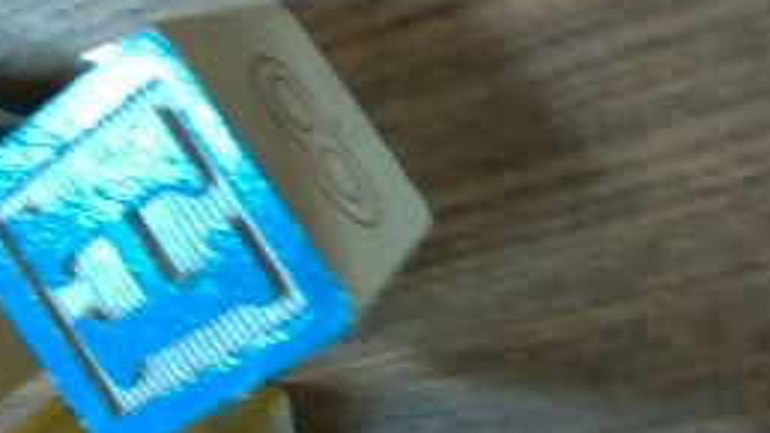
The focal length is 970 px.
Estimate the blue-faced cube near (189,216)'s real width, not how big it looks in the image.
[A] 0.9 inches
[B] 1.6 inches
B
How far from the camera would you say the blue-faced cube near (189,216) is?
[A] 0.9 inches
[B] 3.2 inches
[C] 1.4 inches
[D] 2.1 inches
B
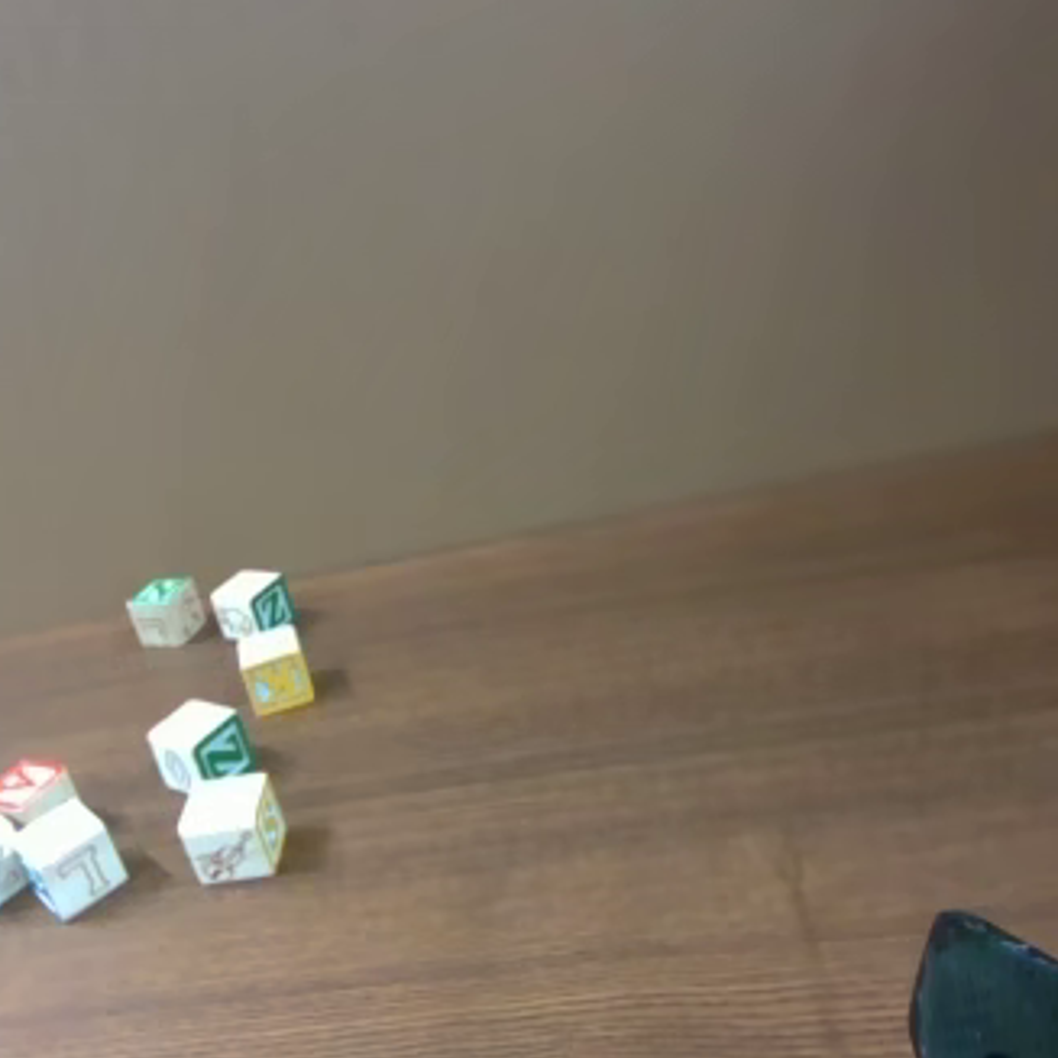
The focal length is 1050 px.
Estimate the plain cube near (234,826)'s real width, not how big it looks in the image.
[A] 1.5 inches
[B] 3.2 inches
A
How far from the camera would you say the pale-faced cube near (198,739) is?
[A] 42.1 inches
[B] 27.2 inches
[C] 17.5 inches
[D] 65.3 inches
C
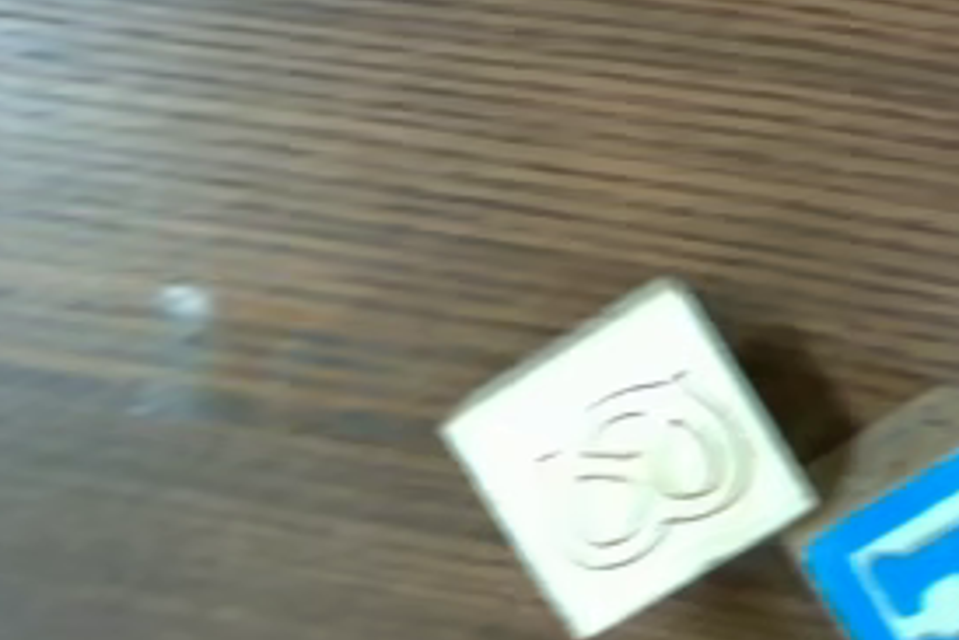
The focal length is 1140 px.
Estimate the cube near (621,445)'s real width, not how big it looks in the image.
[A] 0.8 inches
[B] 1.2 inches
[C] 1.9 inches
B
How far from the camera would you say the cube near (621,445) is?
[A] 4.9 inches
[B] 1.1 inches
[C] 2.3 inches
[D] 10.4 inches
A
